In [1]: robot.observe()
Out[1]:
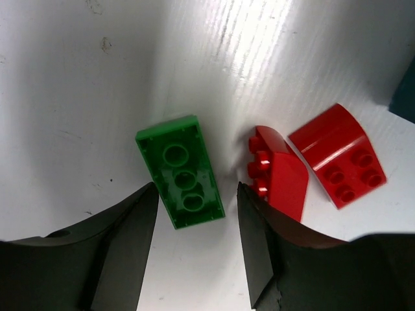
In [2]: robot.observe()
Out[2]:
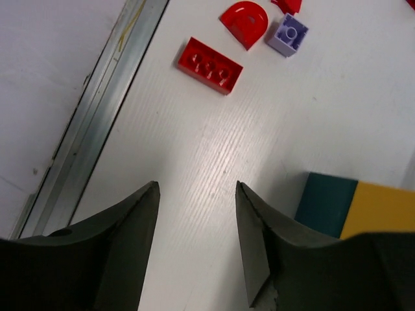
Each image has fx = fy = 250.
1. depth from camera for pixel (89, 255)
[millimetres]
around 61 mm
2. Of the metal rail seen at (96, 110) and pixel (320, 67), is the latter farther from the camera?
yes
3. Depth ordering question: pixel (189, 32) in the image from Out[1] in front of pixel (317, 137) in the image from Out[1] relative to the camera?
yes
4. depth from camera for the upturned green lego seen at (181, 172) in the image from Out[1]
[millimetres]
around 131 mm
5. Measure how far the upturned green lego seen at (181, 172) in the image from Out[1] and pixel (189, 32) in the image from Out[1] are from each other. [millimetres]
around 66 mm
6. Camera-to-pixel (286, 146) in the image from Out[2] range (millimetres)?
around 310 mm
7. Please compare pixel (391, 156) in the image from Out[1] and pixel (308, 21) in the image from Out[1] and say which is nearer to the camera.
pixel (308, 21) in the image from Out[1]
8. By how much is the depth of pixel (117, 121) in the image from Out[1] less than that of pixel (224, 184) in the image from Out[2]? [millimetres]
170 mm
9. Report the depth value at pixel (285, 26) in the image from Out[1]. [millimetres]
around 114 mm
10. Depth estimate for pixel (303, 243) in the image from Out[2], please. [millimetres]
around 64 mm
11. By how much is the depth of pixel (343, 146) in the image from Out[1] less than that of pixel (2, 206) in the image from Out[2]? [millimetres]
126 mm
